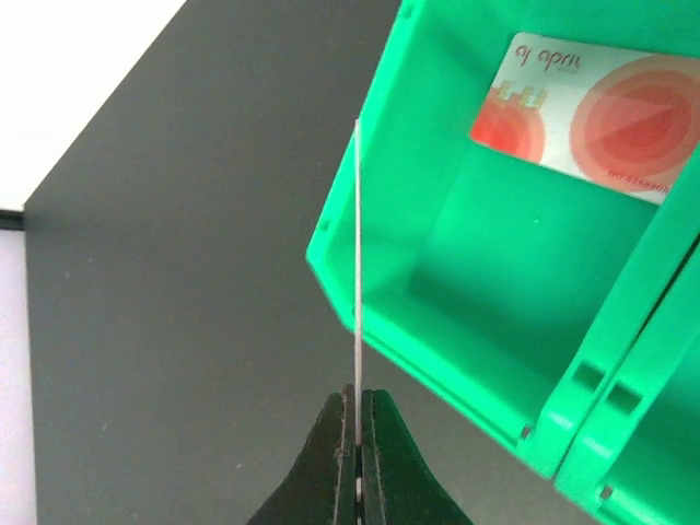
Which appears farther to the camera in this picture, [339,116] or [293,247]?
[293,247]

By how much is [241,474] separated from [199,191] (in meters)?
0.245

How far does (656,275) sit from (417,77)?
0.372 feet

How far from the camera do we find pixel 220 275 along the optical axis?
36.5 centimetres

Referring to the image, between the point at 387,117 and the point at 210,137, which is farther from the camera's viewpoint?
the point at 210,137

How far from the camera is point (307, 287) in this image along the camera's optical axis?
0.299 meters

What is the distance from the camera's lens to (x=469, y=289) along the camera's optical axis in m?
0.221

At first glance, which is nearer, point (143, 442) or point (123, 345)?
point (143, 442)

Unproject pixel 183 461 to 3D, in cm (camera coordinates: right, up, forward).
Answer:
(-15.0, -18.2, 39.1)

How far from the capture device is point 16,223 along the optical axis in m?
0.765

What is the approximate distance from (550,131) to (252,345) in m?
0.251

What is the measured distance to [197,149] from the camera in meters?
0.397

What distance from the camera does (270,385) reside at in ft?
1.048

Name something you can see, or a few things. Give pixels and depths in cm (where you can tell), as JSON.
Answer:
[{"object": "green plastic compartment bin", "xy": [438, 372], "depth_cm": 18.9}, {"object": "thin plastic credit card", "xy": [357, 252]}]

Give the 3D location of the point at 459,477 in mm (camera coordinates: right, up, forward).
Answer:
(60, -112, 223)

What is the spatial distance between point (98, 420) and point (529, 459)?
52.8cm

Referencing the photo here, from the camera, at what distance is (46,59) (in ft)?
1.524

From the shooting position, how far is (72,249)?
23.35 inches
